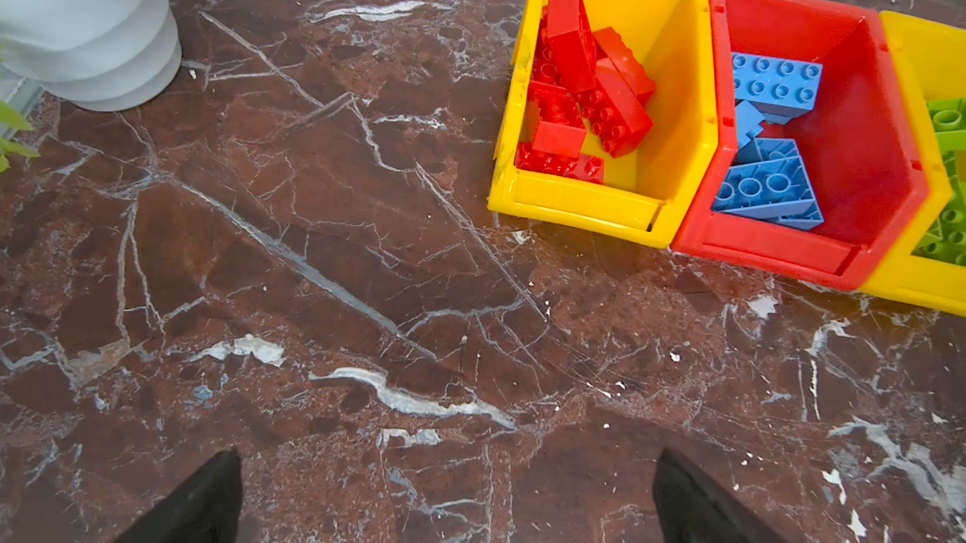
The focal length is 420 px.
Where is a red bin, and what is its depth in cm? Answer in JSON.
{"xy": [854, 138], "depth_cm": 27.2}
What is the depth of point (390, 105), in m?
0.329
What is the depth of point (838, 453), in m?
0.256
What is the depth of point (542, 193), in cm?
26.5
